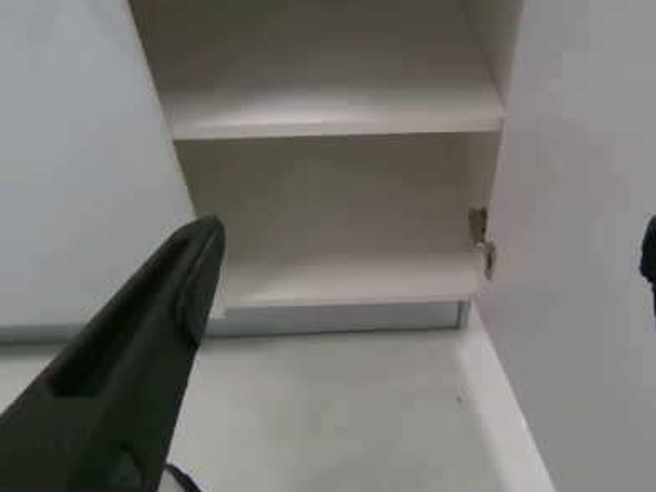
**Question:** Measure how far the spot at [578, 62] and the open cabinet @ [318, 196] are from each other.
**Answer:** About 53cm

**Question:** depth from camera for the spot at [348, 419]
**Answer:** About 77cm

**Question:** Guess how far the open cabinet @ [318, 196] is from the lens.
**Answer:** About 89cm

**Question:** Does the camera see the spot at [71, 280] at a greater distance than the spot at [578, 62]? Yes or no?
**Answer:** Yes

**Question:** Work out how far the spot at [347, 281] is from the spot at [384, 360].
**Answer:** About 15cm

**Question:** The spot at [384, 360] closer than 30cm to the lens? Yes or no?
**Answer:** No

